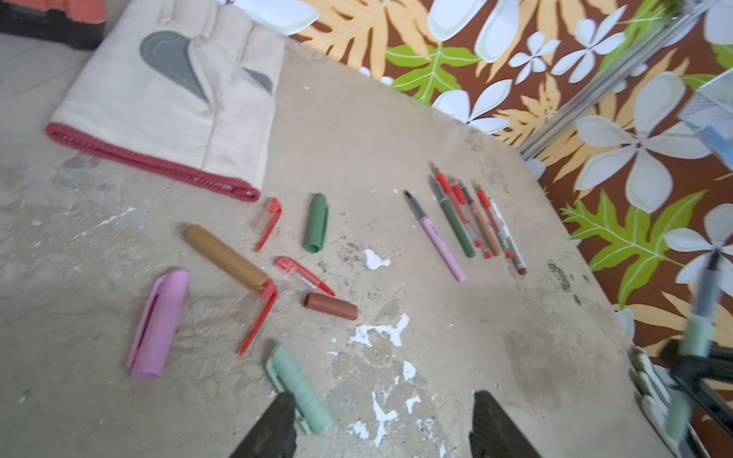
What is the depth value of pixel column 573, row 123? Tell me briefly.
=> The camera is separated from pixel column 573, row 123 by 75.0 centimeters.
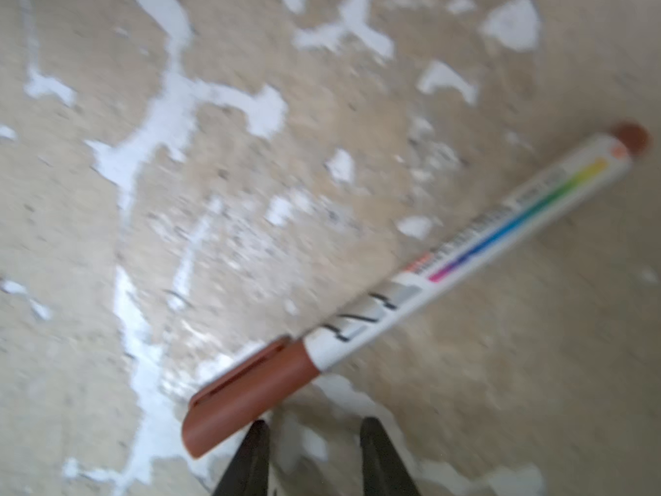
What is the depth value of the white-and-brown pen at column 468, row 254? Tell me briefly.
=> The camera is separated from the white-and-brown pen at column 468, row 254 by 9.2 centimeters.
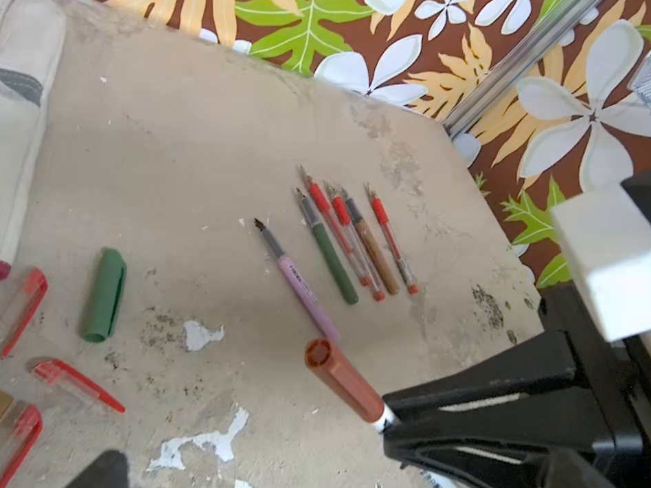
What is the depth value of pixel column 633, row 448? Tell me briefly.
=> The camera is separated from pixel column 633, row 448 by 15.1 centimeters.
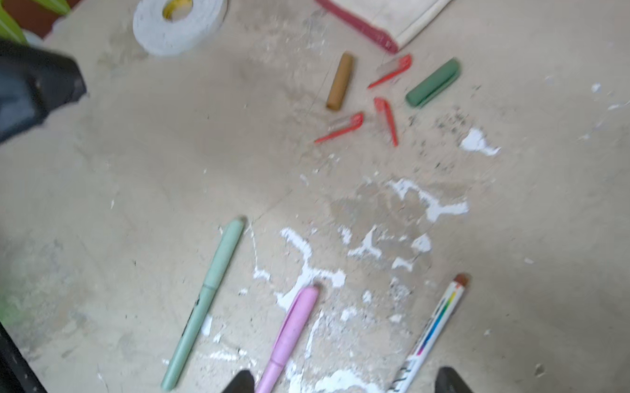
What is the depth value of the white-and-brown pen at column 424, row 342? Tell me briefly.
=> The camera is separated from the white-and-brown pen at column 424, row 342 by 21.5 centimeters.
